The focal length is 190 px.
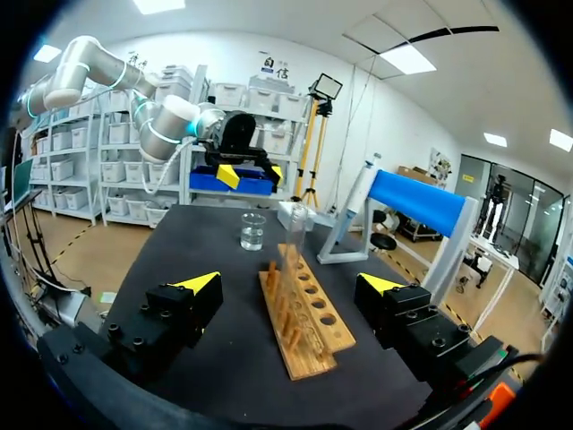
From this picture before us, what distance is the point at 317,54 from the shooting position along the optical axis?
2.01 m

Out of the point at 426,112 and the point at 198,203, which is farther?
the point at 426,112

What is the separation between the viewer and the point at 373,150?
109.57 inches

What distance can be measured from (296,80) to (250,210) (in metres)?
2.18

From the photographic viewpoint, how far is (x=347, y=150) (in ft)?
8.67

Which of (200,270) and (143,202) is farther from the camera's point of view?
(143,202)

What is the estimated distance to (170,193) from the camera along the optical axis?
76.02 inches

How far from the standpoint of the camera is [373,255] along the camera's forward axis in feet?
1.84

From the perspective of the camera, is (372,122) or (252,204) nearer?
(252,204)

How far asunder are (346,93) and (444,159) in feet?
10.59

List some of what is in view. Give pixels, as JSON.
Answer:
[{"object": "rack", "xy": [306, 315]}]

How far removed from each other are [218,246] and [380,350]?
448 millimetres

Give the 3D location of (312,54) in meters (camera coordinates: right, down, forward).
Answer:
(0.308, -2.196, 1.998)

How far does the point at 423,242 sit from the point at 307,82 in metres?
3.30

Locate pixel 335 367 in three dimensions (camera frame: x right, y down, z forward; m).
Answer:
(0.066, 0.234, 0.199)

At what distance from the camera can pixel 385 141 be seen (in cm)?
279.7

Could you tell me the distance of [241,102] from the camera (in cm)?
161.5

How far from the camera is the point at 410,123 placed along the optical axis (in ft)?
9.30
